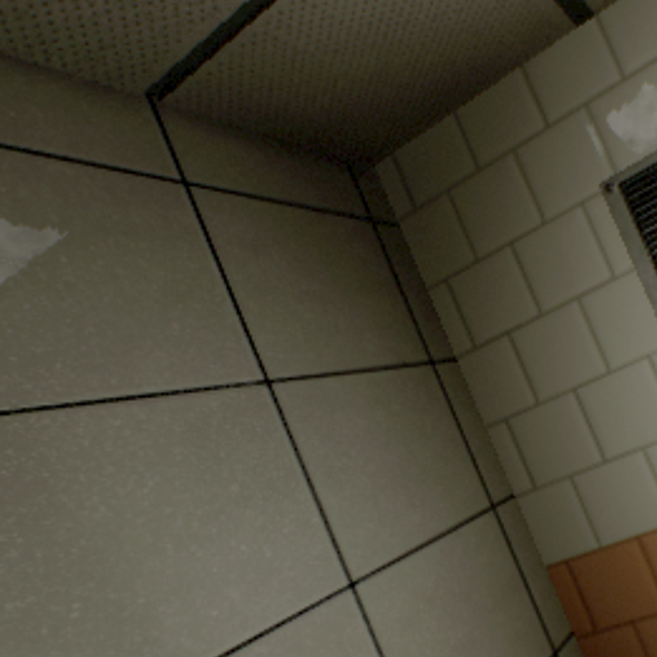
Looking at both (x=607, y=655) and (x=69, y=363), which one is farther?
(x=607, y=655)

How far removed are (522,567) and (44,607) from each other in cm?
158

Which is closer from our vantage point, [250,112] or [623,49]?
[250,112]

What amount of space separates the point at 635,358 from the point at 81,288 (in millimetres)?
1569

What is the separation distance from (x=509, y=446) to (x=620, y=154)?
946 mm

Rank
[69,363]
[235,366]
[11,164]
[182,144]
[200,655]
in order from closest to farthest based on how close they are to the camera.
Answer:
[200,655]
[69,363]
[11,164]
[235,366]
[182,144]

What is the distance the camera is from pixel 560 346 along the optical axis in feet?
8.06

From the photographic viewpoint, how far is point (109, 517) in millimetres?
1345

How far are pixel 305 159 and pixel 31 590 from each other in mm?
1572

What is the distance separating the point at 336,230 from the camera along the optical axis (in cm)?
240

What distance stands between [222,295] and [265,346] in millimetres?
145

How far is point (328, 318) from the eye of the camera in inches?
84.7

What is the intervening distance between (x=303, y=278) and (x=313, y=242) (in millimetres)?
160

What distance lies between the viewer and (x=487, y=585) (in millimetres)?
2149

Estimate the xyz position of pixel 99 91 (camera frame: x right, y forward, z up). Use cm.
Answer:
(-46, 186, 47)

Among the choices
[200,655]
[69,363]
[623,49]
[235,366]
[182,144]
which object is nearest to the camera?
[200,655]

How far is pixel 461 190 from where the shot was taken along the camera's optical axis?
2.64m

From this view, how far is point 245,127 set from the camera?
88.8 inches

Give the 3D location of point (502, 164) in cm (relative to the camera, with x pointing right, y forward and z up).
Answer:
(56, 257, 49)

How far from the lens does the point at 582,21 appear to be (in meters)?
2.41

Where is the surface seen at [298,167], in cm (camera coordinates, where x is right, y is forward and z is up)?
(-7, 240, 43)

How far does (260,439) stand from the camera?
5.64 feet
